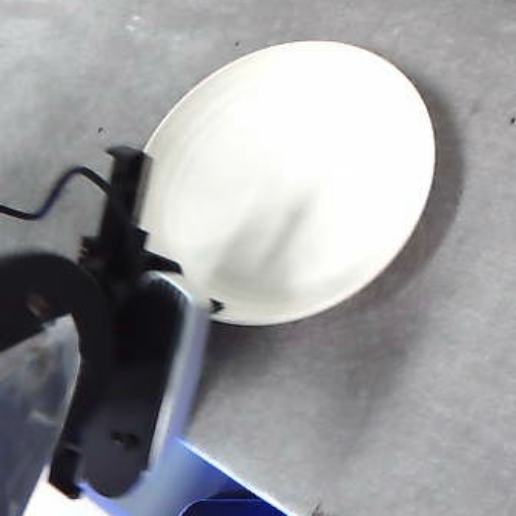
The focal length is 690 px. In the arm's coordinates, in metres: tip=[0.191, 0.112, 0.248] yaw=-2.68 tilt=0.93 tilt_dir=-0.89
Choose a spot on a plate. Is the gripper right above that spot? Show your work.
Plate: pixel (292, 172)
Going straight down, the gripper lands at: (451, 509)
Gap right in the picture ≈ -0.084 m
Gap up in the picture ≈ 0.204 m
Picture right, in the arm's axes = (cos(yaw), sin(yaw)) = (cos(-2.68), sin(-2.68)) = (-0.895, -0.445)
Picture up, in the arm's axes = (-sin(yaw), cos(yaw)) = (0.445, -0.895)
Move = gap right · picture right + gap up · picture up = -0.084 · (-0.895, -0.445) + 0.204 · (0.445, -0.895) = (0.166, -0.145) m
Target = tip + move = (0.191, 0.112) + (0.166, -0.145) = (0.357, -0.033) m
Length of the move = √(0.166² + (-0.145)²) = 0.220 m
Lined up (within 0.02 m)? 0.220 ≥ 0.02, so no
